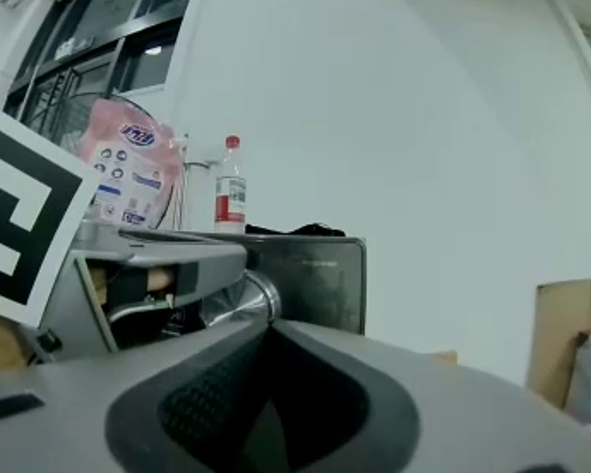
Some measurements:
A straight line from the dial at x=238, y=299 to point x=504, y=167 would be 116 cm long.
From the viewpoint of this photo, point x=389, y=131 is 96 cm away.
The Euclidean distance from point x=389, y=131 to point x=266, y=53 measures 71 cm.
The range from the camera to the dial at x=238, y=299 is 20 cm.
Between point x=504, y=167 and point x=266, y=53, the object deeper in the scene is point x=266, y=53.
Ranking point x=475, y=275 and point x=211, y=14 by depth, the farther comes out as point x=211, y=14.
